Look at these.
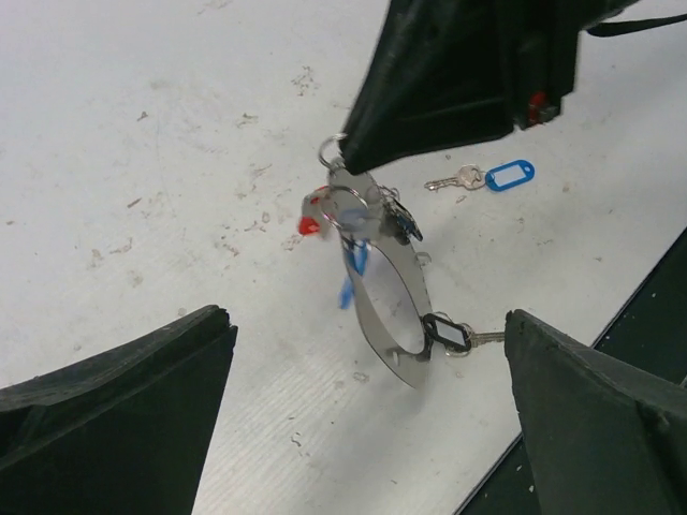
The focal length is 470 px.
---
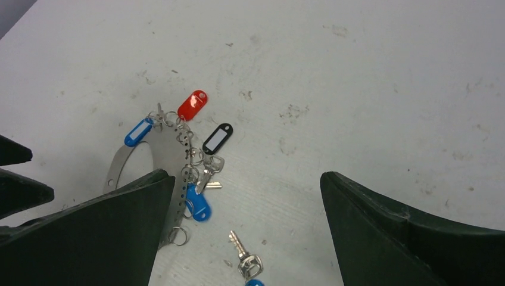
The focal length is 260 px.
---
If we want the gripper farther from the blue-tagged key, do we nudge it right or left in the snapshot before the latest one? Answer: left
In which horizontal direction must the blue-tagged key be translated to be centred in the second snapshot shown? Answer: right
